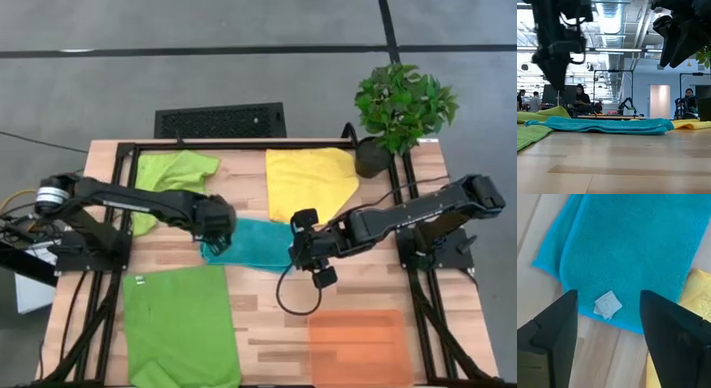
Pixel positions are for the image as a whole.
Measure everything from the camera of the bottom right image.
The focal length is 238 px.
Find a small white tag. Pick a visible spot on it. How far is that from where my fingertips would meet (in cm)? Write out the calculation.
Where the fingertips would meet: pixel (609, 298), depth ≈ 10.9 cm
Small white tag: pixel (606, 304), depth ≈ 23.4 cm
Forward = object depth - fingertip depth = 23.4 - 10.9 = 12.5 cm
Right of the fingertips ≈ 0.9 cm
Down from the fingertips ≈ 2.8 cm
Total distance = sqrt(forward^2 + right^2 + down^2) = sqrt(12.5^2 + 0.9^2 + 2.8^2) = 12.8 cm
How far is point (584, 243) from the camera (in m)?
0.235
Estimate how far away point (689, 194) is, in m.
0.272
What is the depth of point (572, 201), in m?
0.237
